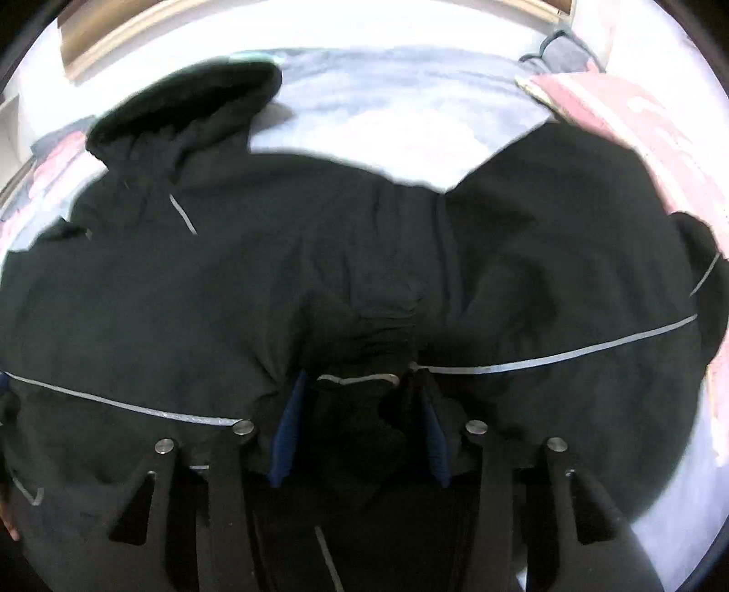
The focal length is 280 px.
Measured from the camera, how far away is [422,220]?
166 millimetres

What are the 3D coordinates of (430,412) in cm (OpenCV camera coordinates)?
(2.3, 3.9, 9.1)

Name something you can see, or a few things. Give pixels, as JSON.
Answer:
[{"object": "sleeve", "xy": [569, 237]}, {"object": "jacket", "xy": [356, 410]}]

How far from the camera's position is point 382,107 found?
0.300 metres

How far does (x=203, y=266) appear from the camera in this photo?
0.502ft

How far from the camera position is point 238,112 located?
8.42 inches

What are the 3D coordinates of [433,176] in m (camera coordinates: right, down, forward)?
(0.062, -0.110, 0.223)

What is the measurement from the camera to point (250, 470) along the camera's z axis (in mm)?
62

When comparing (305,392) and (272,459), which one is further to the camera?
(305,392)

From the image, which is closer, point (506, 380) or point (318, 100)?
point (506, 380)

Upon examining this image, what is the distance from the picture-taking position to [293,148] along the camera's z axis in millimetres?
248

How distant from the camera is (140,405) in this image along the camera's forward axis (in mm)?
116

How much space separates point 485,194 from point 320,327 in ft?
0.419

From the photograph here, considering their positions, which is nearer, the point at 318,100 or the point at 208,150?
the point at 208,150

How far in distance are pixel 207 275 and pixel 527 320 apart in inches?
7.25

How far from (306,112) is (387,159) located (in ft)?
0.525

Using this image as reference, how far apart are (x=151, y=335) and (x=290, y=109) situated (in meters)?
0.329

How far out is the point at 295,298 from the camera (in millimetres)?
143
